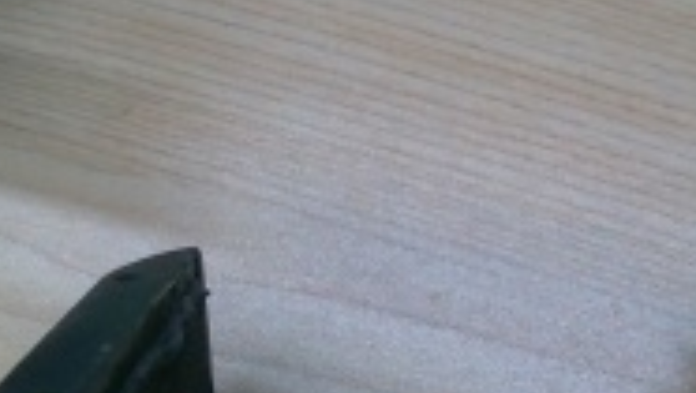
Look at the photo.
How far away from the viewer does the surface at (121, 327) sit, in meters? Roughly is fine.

0.07m

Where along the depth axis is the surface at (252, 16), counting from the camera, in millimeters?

148mm

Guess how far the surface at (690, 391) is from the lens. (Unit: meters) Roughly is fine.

0.11m

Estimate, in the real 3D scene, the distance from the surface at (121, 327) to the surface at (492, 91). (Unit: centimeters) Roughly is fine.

8cm

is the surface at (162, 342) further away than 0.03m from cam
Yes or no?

Yes

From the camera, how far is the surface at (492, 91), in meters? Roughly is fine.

0.14m

